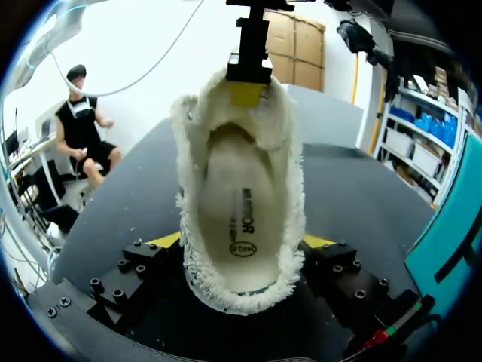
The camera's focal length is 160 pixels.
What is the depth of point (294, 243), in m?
0.082
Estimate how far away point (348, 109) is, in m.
0.356
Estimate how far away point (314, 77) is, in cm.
128.5
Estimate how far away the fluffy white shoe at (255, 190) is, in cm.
9.9
